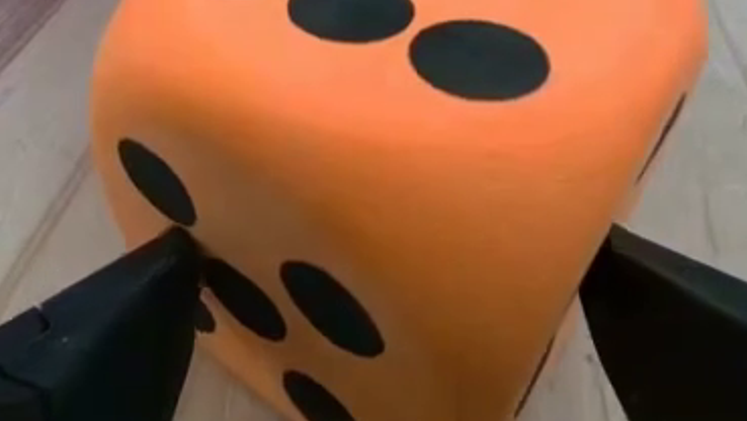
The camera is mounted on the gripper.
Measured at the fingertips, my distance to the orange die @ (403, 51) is four centimetres.
